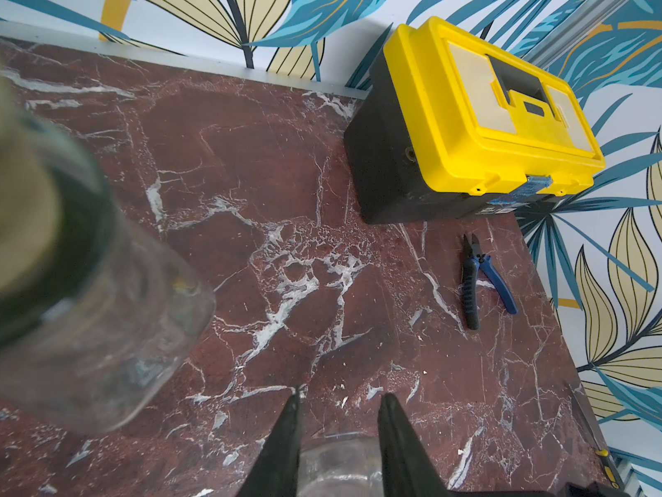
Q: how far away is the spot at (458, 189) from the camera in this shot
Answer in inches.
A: 11.0 inches
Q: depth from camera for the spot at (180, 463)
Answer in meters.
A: 0.232 meters
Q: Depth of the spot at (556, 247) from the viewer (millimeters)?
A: 566 millimeters
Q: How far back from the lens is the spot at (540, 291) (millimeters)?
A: 546 millimeters
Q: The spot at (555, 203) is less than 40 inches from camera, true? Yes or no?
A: yes
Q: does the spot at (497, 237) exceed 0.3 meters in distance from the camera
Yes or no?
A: yes
